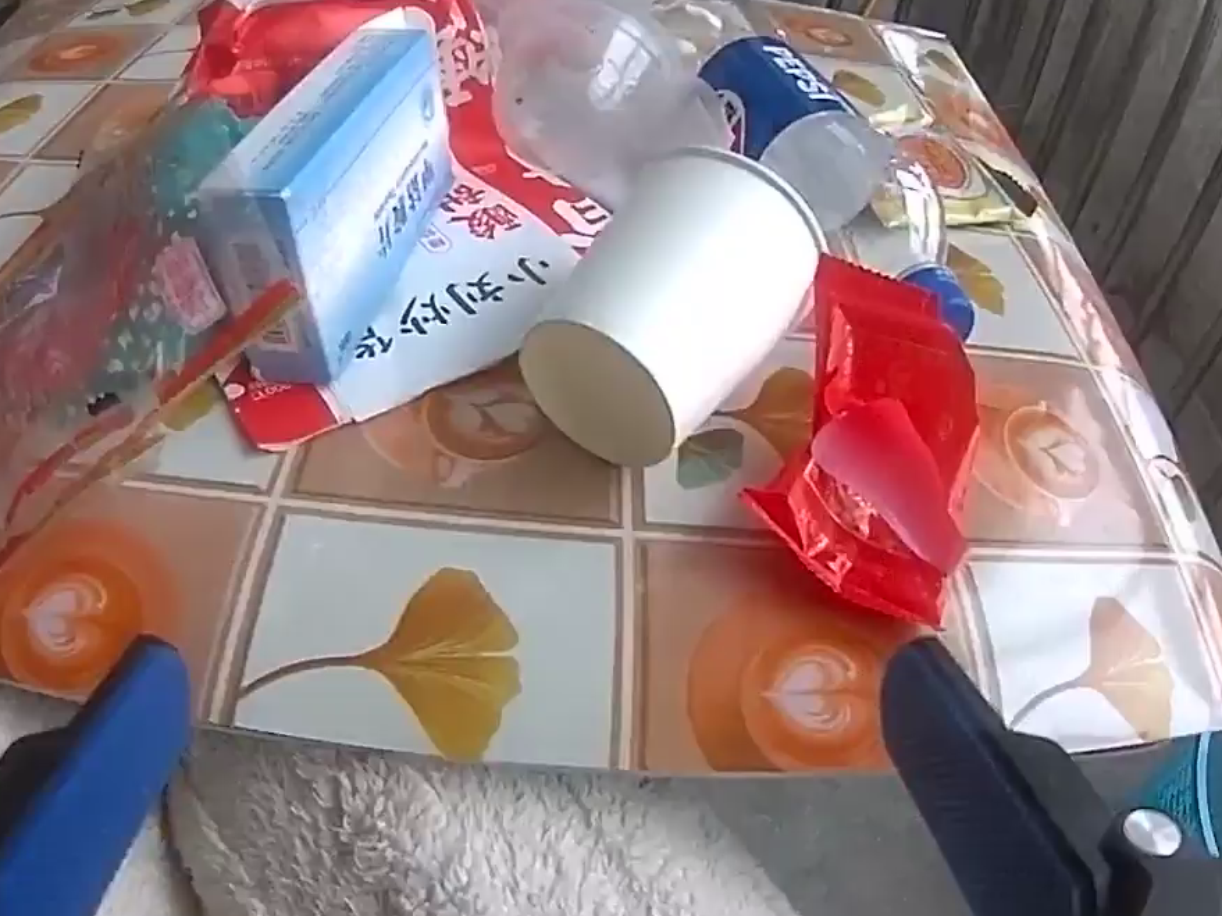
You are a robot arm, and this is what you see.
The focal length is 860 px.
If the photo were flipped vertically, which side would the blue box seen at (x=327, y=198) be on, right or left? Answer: left
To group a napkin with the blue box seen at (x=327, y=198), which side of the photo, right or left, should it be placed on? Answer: left
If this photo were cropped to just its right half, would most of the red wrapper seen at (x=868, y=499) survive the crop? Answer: yes
